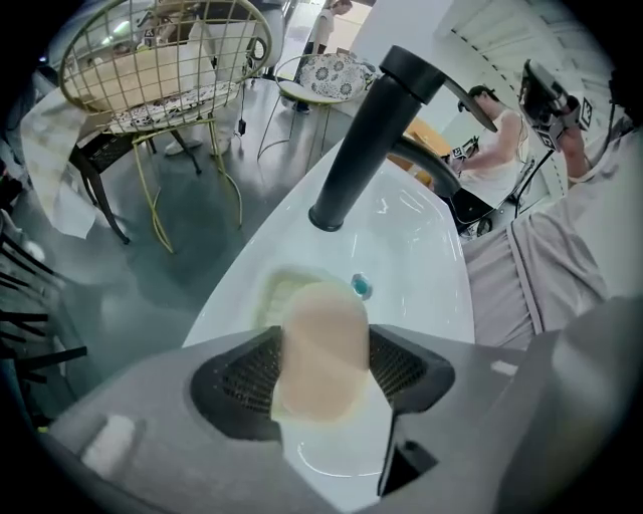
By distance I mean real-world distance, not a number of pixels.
What distance is there between pixel x=272, y=138 and pixel x=228, y=164? 53.5 centimetres
Estimate, in the real 3D scene, the distance from the matte black tap near x=372, y=142 to pixel x=401, y=206. Don't guess: give unknown if it isn't shown. 26.7 centimetres
Locate the white ceramic sink with one point. Don't guess: give unknown if it isn't shown. x=427, y=256
